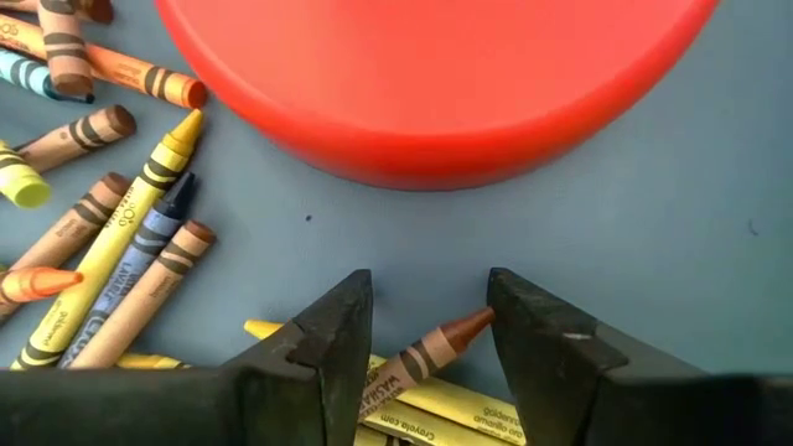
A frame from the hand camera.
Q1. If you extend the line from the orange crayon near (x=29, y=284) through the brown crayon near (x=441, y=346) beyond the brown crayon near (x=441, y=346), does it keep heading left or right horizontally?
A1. right

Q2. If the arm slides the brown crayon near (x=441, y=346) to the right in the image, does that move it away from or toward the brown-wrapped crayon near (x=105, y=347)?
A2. away from

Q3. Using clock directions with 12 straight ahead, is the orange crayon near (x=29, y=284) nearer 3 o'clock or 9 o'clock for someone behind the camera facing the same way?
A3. 9 o'clock

